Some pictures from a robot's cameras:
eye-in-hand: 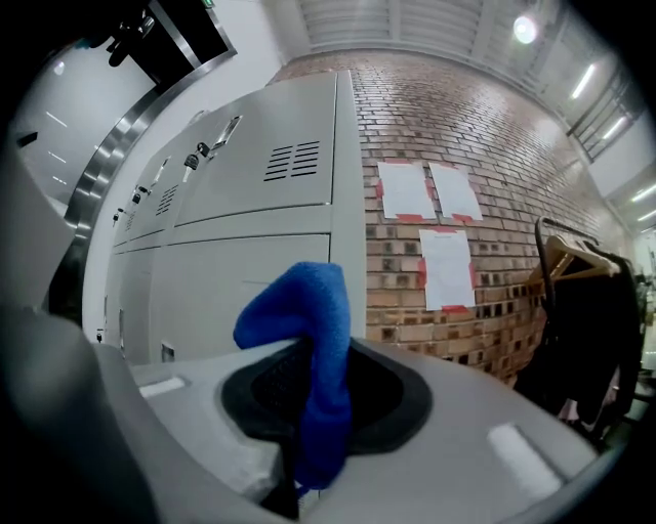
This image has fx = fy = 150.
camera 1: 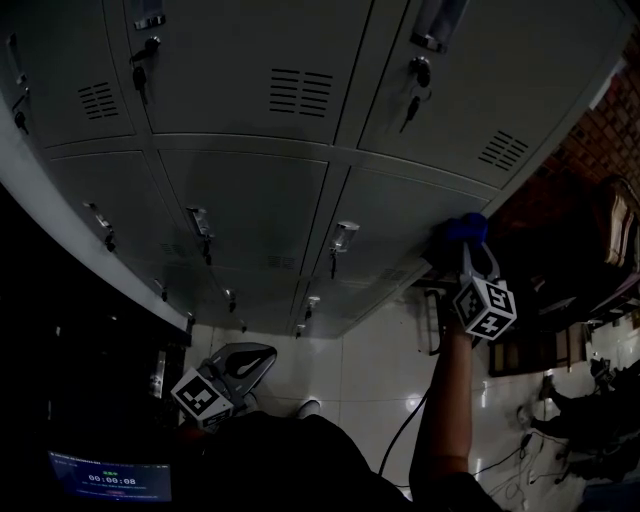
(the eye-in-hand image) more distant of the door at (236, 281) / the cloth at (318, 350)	door
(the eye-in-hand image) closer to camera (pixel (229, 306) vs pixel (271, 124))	pixel (229, 306)
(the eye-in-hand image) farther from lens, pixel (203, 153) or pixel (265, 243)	pixel (203, 153)
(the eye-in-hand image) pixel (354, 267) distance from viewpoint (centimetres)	13
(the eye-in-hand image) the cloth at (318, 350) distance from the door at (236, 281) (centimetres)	11
